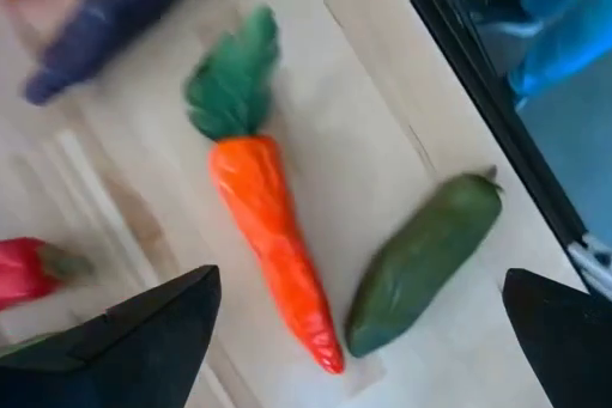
The side-to-side move that centers the gripper on the red pepper at x=6, y=273 is 7.0 inches to the left.
The forward offset of the red pepper at x=6, y=273 from the gripper's fingertips along the gripper's pointing direction is 3.1 inches.
